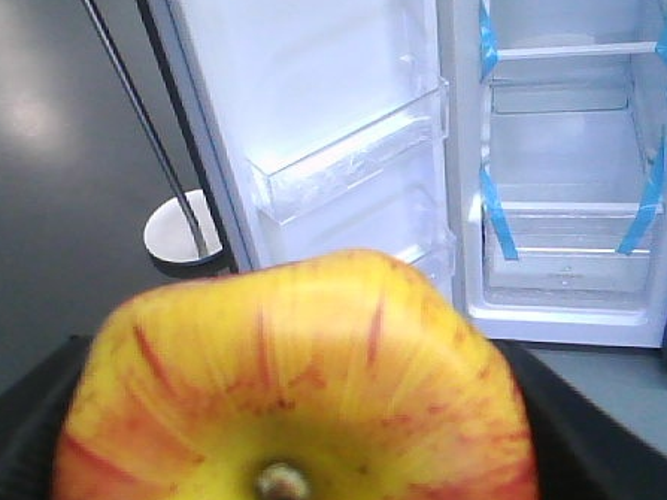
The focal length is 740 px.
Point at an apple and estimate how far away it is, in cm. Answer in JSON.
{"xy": [294, 426], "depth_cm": 8.8}
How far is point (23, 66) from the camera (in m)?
2.877
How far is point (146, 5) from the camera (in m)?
0.769
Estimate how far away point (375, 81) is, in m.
0.962
